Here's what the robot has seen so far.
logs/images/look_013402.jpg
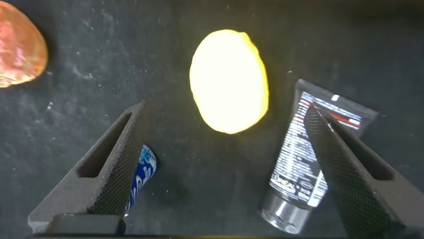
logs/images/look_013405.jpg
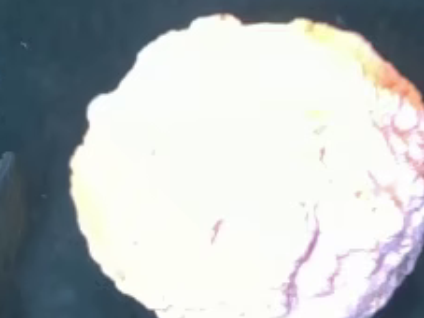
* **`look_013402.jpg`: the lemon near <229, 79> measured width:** 0.057 m
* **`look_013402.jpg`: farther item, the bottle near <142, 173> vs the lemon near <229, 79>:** the bottle
